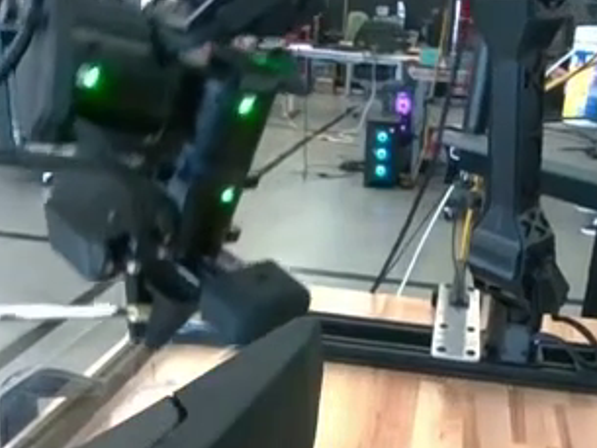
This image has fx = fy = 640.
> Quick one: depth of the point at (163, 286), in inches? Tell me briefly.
The point at (163, 286) has a depth from the camera of 16.0 inches.
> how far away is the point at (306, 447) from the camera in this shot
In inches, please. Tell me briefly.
The depth of the point at (306, 447) is 3.8 inches.
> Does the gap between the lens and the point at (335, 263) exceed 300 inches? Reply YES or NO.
NO
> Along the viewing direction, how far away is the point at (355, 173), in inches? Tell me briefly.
The depth of the point at (355, 173) is 187.5 inches.
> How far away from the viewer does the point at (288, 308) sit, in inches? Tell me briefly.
In this image, the depth of the point at (288, 308) is roughly 15.3 inches.
